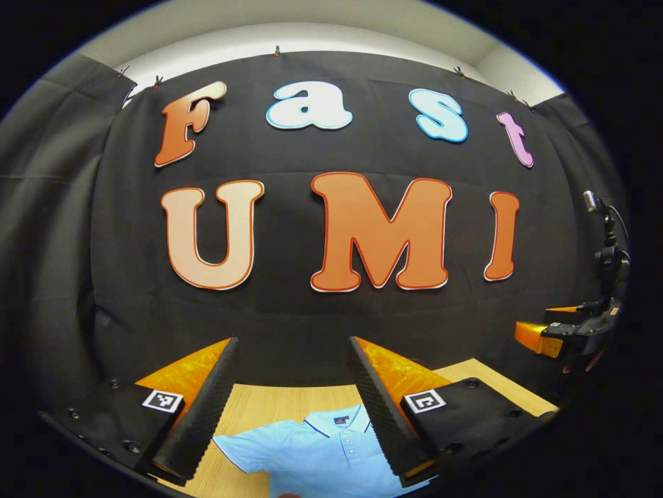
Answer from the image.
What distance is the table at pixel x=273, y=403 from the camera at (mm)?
479 mm
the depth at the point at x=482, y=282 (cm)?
57.7 cm
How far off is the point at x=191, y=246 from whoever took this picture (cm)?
49.6 cm
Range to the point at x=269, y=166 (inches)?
20.6 in
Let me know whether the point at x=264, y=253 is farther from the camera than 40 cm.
Yes
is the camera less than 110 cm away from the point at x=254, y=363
Yes
